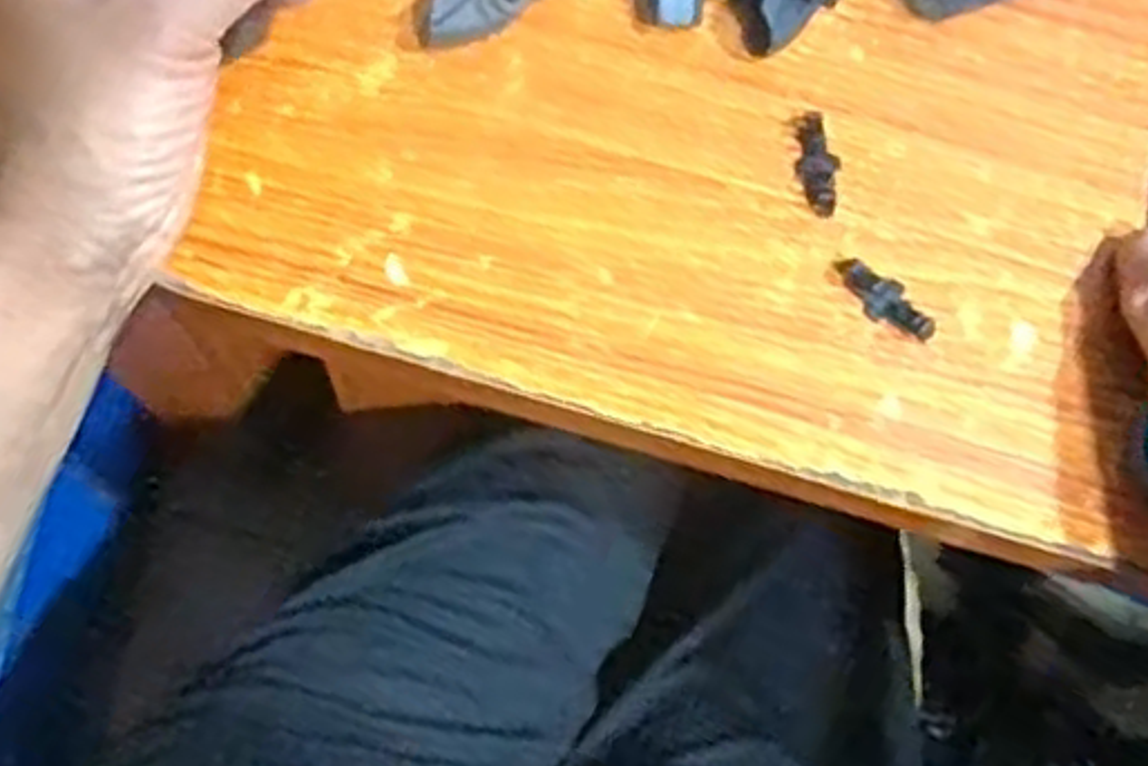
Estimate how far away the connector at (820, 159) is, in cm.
41.0
